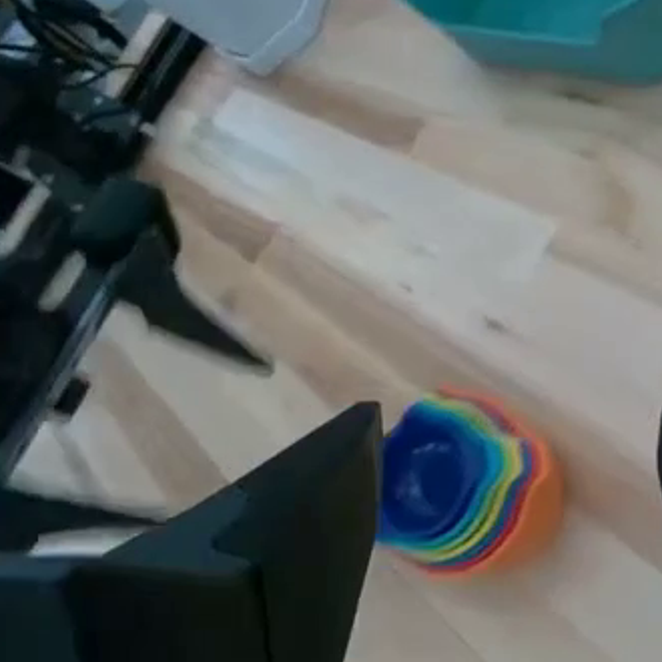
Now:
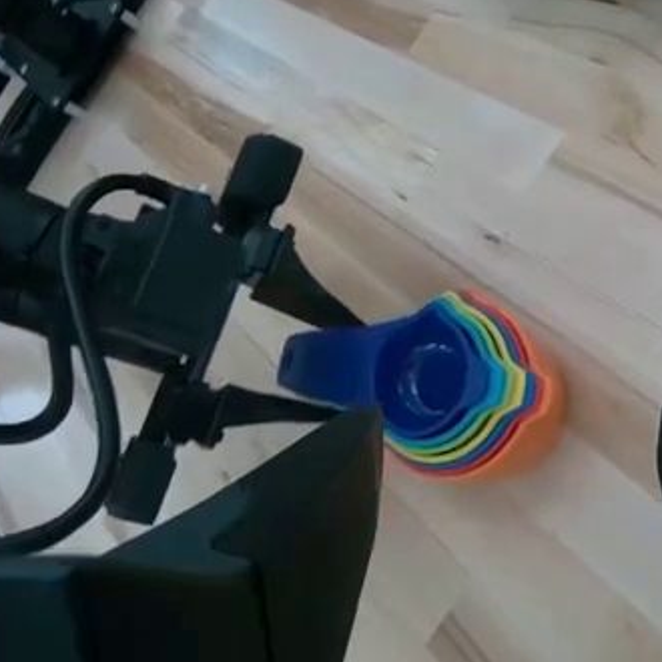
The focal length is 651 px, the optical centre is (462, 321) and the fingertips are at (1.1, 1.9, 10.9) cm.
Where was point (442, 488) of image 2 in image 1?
[454, 586]
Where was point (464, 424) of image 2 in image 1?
[469, 515]
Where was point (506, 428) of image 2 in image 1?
[512, 505]
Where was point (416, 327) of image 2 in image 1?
[413, 426]
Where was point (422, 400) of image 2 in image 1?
[426, 499]
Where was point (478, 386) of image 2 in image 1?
[477, 472]
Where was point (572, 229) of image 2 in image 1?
[570, 314]
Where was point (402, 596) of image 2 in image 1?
out of view
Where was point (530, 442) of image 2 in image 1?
[538, 521]
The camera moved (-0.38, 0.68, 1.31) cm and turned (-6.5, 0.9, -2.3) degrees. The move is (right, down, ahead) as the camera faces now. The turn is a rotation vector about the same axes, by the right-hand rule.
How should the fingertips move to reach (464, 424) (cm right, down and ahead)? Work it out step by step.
In image 1: (469, 515)
Lens distortion: small, but the parallax is too slight for a reliable depth
Estimated depth ≈ 27.2 cm
Right of the camera = (x - centre x) × depth / focal length = (464 - 462) × 27.2 / 651 = 0.1 cm
Down from the camera = (y - centre y) × depth / focal length = (424 - 321) × 27.2 / 651 = 4.3 cm
Offset = (right, down, depth) - fingertips = (0.1, 4.3, 27.2) - (1.1, 1.9, 10.9) = (-1.0, 2.4, 16.3) cm
Between the fingers? no
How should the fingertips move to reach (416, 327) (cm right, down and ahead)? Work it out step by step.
In image 1: (413, 426)
Lens distortion: small, but the parallax is too slight for a reliable depth
Estimated depth ≈ 28.5 cm
Right of the camera = (x - centre x) × depth / focal length = (416 - 462) × 28.5 / 651 = -2.0 cm
Down from the camera = (y - centre y) × depth / focal length = (327 - 321) × 28.5 / 651 = 0.3 cm
Offset = (right, down, depth) - fingertips = (-2.0, 0.3, 28.5) - (1.1, 1.9, 10.9) = (-3.1, -1.6, 17.6) cm
Between the fingers? no
